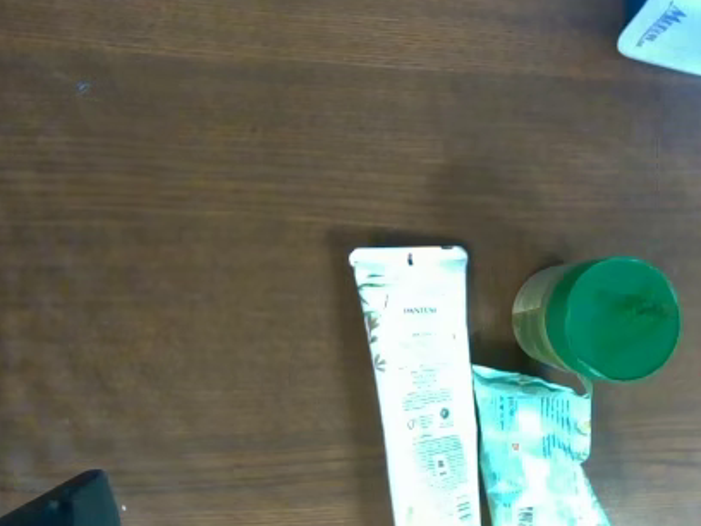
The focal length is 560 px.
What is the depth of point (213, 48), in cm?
34.7
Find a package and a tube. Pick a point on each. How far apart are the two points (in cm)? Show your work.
Package: at (548, 516), depth ≈ 33.9 cm
Tube: at (411, 277), depth ≈ 34.1 cm
Gap across the image ≈ 16.8 cm
Depth gap = 34.1 − 33.9 = 0.2 cm
Total distance = √(gap across the image² + depth gap²) = √(16.8² + 0.2²) = 16.8 cm
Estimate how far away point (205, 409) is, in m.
0.341
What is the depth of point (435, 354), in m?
0.334
